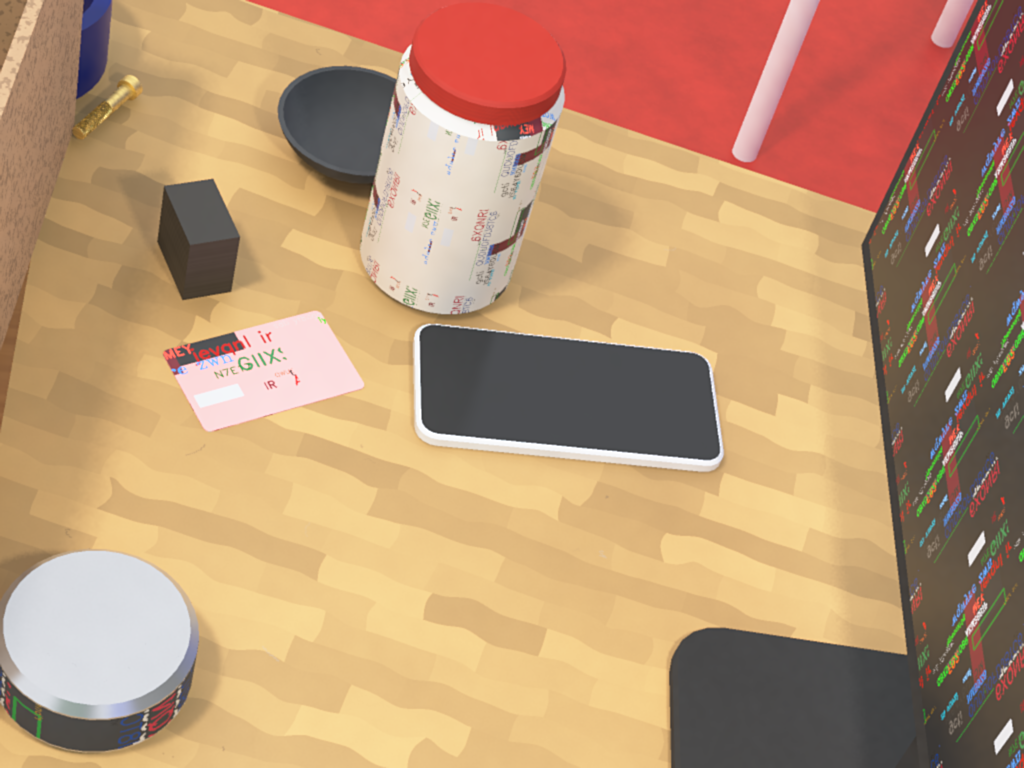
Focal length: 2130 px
Query: How far away from the viewer does point column 408, row 286 sit? (Unit: centimetres) Tell me briefly.
Result: About 107.6 centimeters.
Query: Say which is nearer to the lens: the jar near column 462, row 157 or the bowl near column 338, row 120. Tell me briefly.
Result: The jar, by the look of it.
Query: Depth estimate for point column 386, row 42, please. (Unit: centimetres) Tell me briefly.
Result: It's 239.5 centimeters away.
Query: Compute the depth of the card near column 262, row 370 in camera coordinates. (Unit: centimetres) Tell me briefly.
Result: It's roughly 104.4 centimeters from the lens.
Query: Which of the two, the can near column 95, row 650 or point column 222, row 390, is further from the camera? Tell me briefly.
Result: Farther: point column 222, row 390
Query: Is point column 446, row 149 in excess of 40 centimeters from the lens? (yes/no)
Result: Yes.
Query: Give me the range from the camera to point column 317, row 136. (Unit: centimetres) Tell me briefly.
Result: I'd say 115.6 centimeters.
